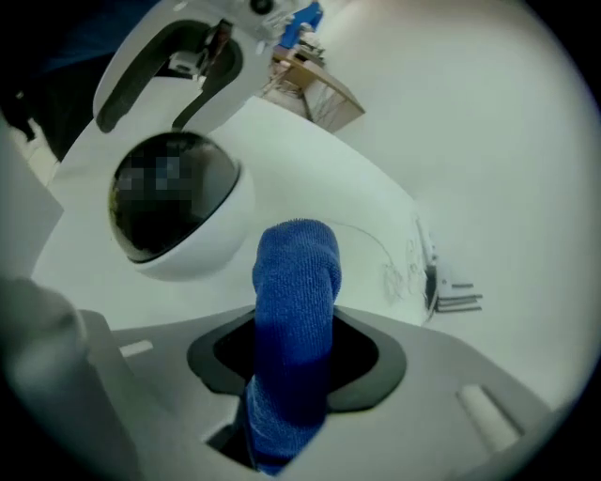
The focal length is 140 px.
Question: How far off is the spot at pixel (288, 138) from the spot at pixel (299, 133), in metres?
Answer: 0.038

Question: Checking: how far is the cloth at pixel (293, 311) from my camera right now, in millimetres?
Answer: 74

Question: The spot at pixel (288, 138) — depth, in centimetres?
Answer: 22.4

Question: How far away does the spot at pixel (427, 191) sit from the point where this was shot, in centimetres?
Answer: 61.1

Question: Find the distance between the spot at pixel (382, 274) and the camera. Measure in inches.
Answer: 10.9

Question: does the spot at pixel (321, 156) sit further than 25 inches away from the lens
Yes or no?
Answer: no

